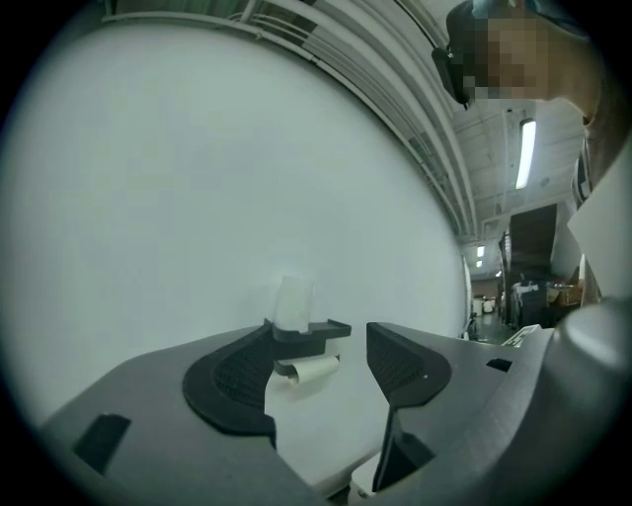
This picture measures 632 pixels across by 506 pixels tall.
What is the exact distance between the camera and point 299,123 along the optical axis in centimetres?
44.3

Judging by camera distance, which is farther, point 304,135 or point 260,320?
point 304,135

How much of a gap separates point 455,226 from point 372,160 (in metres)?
3.00

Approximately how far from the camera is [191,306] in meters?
0.21

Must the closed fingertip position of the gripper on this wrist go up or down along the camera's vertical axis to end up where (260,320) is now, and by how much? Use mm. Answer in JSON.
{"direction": "down", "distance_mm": 88}

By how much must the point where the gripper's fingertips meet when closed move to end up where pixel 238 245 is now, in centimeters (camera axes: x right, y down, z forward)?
(-16.9, -6.7, 17.2)

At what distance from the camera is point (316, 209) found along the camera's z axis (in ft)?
1.36

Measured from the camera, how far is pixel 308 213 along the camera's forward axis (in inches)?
15.66

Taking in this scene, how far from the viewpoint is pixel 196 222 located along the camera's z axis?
0.24 m

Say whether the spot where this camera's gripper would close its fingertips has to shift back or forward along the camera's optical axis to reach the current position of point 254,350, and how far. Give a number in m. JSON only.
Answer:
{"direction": "back", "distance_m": 0.048}

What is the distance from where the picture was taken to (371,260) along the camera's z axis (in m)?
0.53

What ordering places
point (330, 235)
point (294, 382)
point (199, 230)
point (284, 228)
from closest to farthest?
point (294, 382) < point (199, 230) < point (284, 228) < point (330, 235)

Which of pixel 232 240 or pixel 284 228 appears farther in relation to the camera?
pixel 284 228

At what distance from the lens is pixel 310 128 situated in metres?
0.47

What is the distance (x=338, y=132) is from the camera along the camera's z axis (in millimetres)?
575

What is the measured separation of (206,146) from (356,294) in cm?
57.6

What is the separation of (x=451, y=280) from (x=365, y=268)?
6.204 feet

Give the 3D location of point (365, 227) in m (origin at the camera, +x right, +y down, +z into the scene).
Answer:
(0.181, -0.093, 0.543)

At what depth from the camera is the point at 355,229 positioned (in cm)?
50.5

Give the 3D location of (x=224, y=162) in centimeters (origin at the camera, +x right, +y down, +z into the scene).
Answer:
(-21.5, -20.8, 28.1)

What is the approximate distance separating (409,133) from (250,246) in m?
1.69

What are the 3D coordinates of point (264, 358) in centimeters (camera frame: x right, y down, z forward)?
(-3.0, 5.9, 7.0)

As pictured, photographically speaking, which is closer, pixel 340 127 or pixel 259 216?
pixel 259 216

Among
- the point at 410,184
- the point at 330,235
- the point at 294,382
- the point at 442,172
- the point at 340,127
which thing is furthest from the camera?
the point at 442,172

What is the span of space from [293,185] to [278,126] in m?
0.23

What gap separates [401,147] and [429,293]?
1.39 m

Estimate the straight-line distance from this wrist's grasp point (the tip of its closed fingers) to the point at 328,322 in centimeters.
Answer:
27.5
